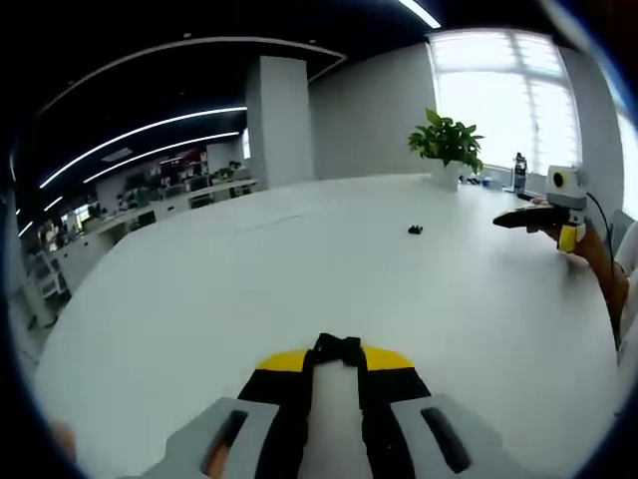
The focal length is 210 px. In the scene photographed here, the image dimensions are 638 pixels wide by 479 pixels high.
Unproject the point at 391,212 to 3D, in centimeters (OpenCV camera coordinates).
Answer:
(13.2, -8.3, 42.7)

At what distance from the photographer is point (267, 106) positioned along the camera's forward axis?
2.140m

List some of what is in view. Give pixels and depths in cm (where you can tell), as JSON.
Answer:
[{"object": "white table", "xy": [229, 288], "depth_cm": 20.2}, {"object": "dark bottle", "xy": [519, 172]}, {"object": "potted plant", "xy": [449, 150], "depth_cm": 72.5}]

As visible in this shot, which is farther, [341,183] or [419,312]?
[341,183]

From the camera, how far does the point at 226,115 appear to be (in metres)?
3.709

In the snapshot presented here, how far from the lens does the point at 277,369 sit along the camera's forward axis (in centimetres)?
8.0

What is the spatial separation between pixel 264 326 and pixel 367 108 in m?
2.956

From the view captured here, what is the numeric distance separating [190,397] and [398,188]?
31.97 inches

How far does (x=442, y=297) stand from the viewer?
16.5 centimetres

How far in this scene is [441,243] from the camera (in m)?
0.267

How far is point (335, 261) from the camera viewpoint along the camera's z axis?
0.243 metres

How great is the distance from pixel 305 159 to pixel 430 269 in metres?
2.879

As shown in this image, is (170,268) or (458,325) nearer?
(458,325)

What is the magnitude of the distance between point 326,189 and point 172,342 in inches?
29.38

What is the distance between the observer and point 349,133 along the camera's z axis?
2.675m

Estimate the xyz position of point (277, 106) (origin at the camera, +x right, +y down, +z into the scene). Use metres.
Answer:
(-0.657, -1.873, 2.204)

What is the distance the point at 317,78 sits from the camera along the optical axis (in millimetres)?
2609

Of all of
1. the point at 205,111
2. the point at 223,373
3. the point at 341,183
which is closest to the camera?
the point at 223,373
